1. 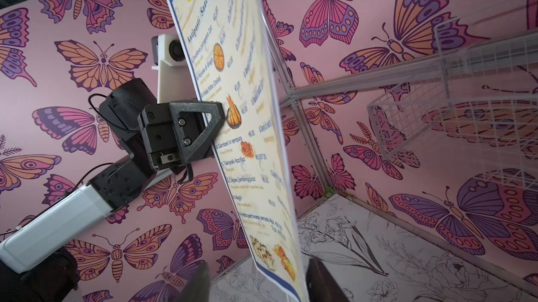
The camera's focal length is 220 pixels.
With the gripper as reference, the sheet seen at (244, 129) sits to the left.
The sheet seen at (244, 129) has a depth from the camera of 178 millimetres.
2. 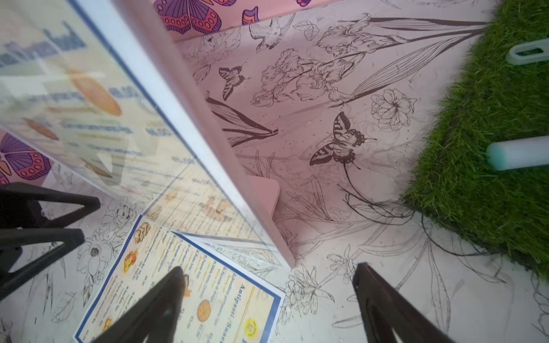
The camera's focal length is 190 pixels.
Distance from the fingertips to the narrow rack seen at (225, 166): 56 millimetres.
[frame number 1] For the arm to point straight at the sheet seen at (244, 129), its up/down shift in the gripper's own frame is 23 millimetres up.
